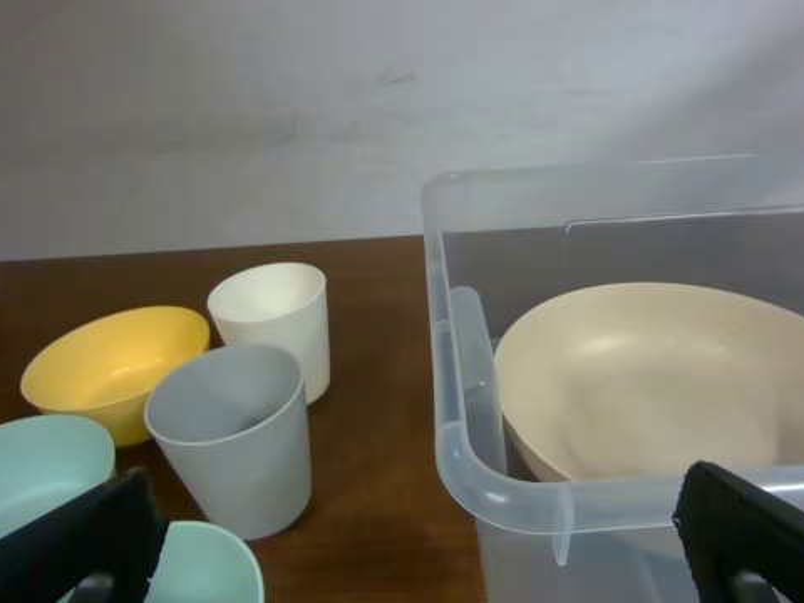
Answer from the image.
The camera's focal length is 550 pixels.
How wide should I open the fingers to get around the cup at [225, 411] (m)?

The cup at [225, 411]: about 0.066 meters.

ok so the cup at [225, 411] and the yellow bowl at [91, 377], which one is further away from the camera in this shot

My answer is the yellow bowl.

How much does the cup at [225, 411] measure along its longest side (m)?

I'd put the cup at [225, 411] at 0.100 meters.

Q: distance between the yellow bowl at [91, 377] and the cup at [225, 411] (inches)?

Close to 6.6 inches.

